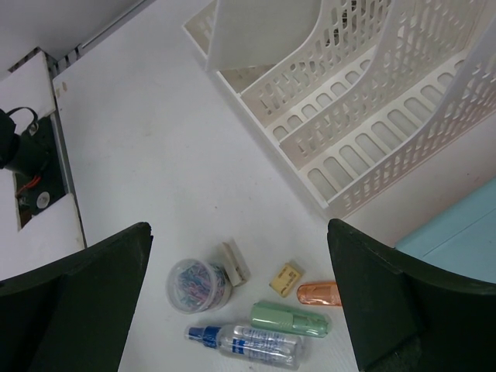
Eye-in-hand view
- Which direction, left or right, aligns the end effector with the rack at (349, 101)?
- My answer: right.
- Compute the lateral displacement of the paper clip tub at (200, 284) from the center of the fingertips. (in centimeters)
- For the paper clip tub at (200, 284): 4.9 centimeters left.
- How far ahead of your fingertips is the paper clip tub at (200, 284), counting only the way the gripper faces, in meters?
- Roughly 0.055 meters.
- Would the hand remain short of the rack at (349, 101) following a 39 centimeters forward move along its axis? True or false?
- false
